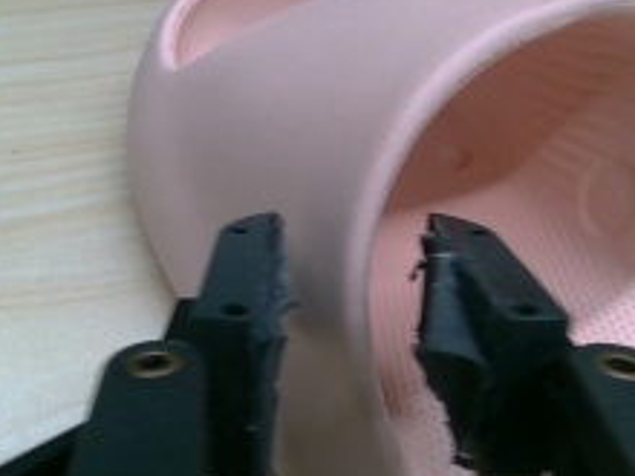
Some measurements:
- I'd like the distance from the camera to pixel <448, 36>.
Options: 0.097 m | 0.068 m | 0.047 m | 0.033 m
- 0.097 m
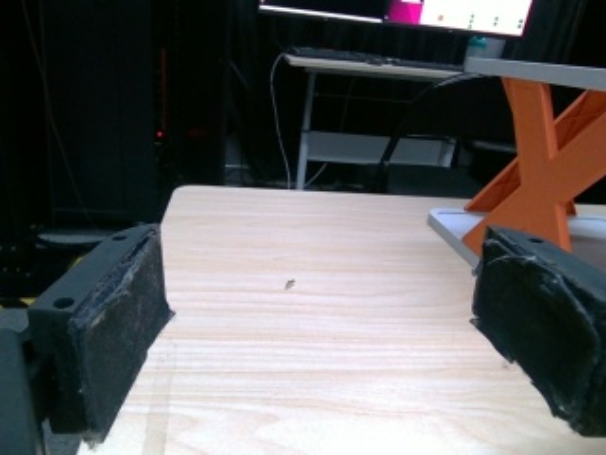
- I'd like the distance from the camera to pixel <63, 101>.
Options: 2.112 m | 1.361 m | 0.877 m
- 1.361 m
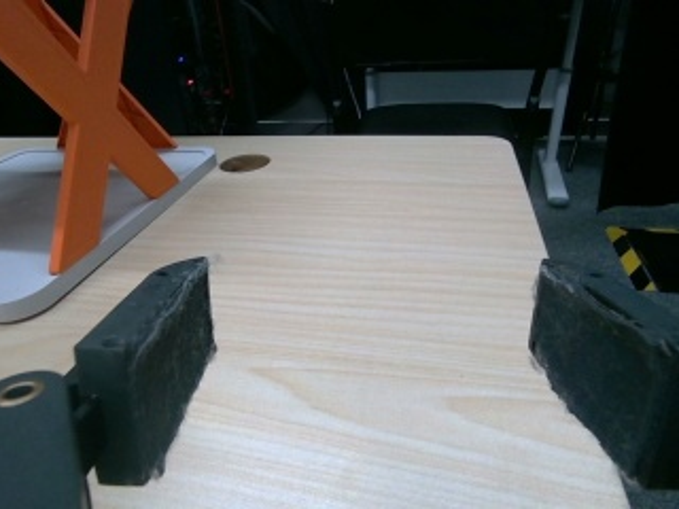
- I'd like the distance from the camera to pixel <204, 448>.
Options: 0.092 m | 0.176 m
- 0.176 m
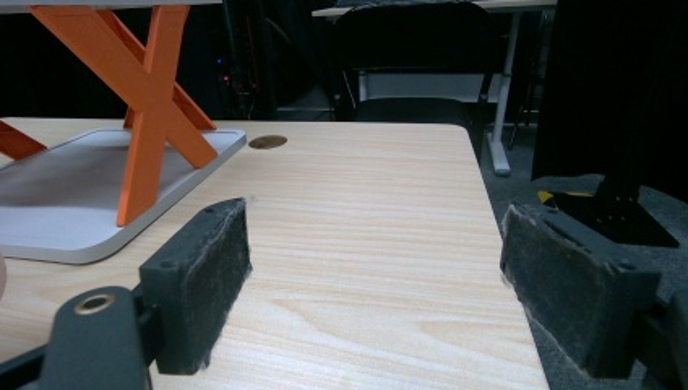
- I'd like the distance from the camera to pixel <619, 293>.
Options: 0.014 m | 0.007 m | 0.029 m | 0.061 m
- 0.061 m
